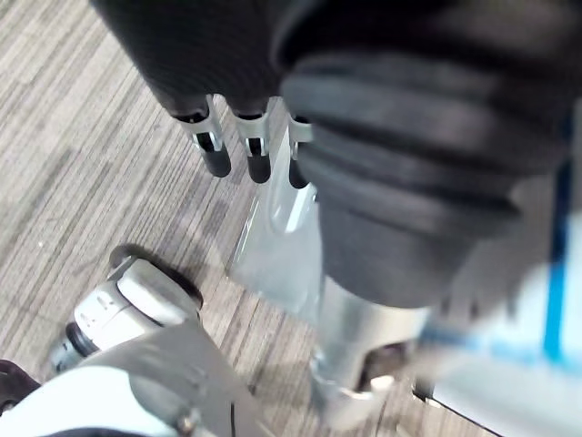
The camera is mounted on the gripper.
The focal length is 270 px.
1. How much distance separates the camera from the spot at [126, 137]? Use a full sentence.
The distance from the camera to the spot at [126, 137] is 55.3 centimetres.
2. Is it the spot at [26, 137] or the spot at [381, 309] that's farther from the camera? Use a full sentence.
Of the pair the spot at [26, 137] and the spot at [381, 309], the one farther out is the spot at [26, 137].
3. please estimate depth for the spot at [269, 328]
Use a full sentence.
The spot at [269, 328] has a depth from the camera of 57.9 centimetres.
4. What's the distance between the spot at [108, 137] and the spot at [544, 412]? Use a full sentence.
The estimated distance from the spot at [544, 412] to the spot at [108, 137] is 71.0 centimetres.
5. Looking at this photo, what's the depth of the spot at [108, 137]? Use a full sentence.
The camera is separated from the spot at [108, 137] by 54.6 centimetres.
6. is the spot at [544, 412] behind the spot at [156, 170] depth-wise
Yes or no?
No.
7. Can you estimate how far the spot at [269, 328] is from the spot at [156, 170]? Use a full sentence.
Measured in 3D, the distance from the spot at [156, 170] to the spot at [269, 328] is 39.7 centimetres.
